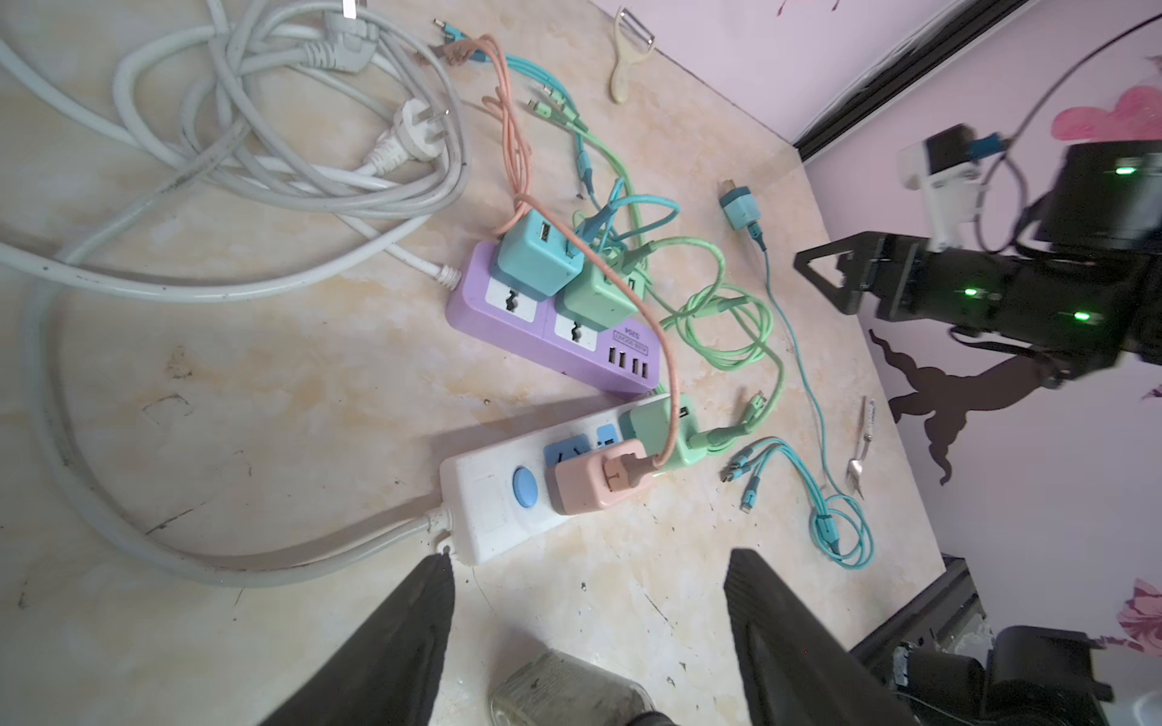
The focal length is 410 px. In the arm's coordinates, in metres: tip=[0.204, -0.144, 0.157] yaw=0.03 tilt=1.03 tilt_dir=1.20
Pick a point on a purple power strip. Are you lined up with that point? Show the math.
Purple power strip: pixel (494, 313)
Where the gripper would land if it went straight down: (421, 566)
Offset right in the picture ~ 0.014 m
Offset up in the picture ~ 0.128 m
Picture right, in the arm's axes = (cos(yaw), sin(yaw)) = (cos(0.03), sin(0.03)) = (1.000, 0.030)
Picture up, in the arm's axes = (-sin(yaw), cos(yaw)) = (-0.030, 1.000)
Move = offset right * picture right + offset up * picture up = 0.014 * (1.000, 0.030) + 0.128 * (-0.030, 1.000) = (0.010, 0.128) m
Goal = tip + move = (0.204, -0.144) + (0.010, 0.128) = (0.214, -0.016) m
Length of the move = sqrt(0.010**2 + 0.128**2) = 0.128 m
Lined up (within 0.02 m)? 0.128 >= 0.02, so no
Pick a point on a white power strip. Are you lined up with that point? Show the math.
White power strip: pixel (482, 485)
Where the gripper would land if it went straight down: (421, 566)
Offset right in the picture ~ 0.018 m
Offset up in the picture ~ 0.034 m
Picture right, in the arm's axes = (cos(yaw), sin(yaw)) = (cos(0.03), sin(0.03)) = (1.000, 0.030)
Picture up, in the arm's axes = (-sin(yaw), cos(yaw)) = (-0.030, 1.000)
Move = offset right * picture right + offset up * picture up = 0.018 * (1.000, 0.030) + 0.034 * (-0.030, 1.000) = (0.017, 0.035) m
Goal = tip + move = (0.204, -0.144) + (0.017, 0.035) = (0.221, -0.109) m
Length of the move = sqrt(0.017**2 + 0.035**2) = 0.039 m
Lined up (within 0.02 m)? 0.039 >= 0.02, so no
